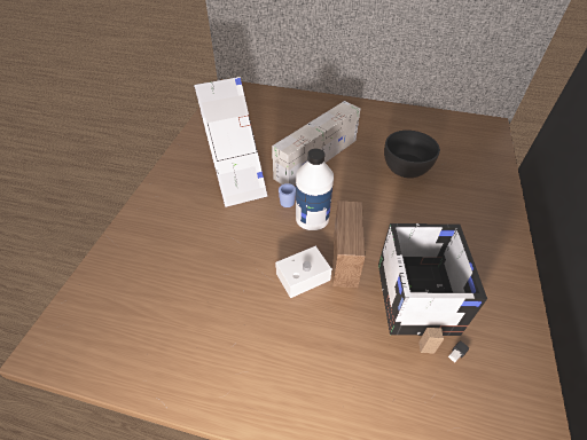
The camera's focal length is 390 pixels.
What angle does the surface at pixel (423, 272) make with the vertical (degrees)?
88

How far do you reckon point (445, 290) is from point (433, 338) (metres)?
0.127

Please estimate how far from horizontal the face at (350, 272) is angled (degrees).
90

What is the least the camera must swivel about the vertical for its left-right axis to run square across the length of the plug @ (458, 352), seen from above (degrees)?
48

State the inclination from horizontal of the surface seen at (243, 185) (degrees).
52

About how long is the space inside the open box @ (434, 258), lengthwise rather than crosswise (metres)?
0.122

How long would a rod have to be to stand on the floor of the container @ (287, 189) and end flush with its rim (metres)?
0.032

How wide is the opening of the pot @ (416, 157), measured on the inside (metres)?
0.112

